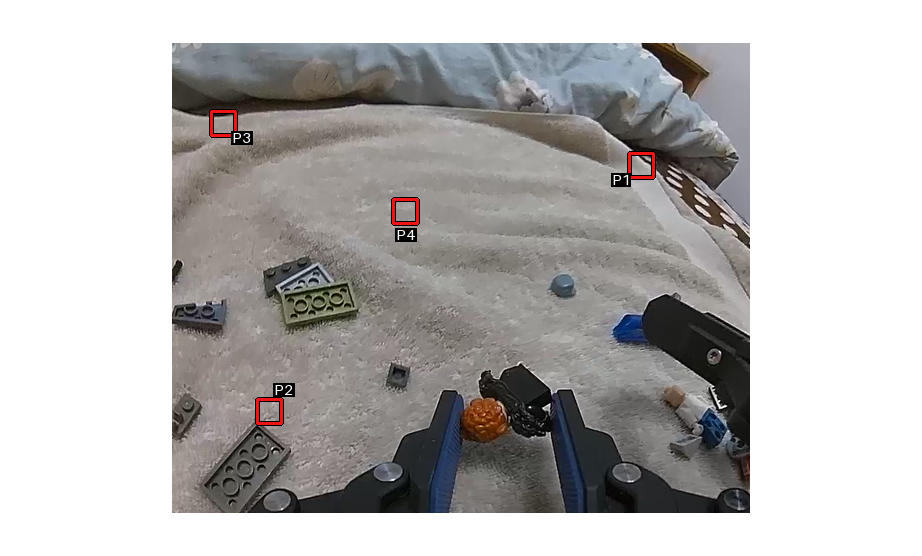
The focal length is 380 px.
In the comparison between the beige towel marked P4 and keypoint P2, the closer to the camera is keypoint P2.
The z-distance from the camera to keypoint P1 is 0.36 m.
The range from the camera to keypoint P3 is 0.24 m.
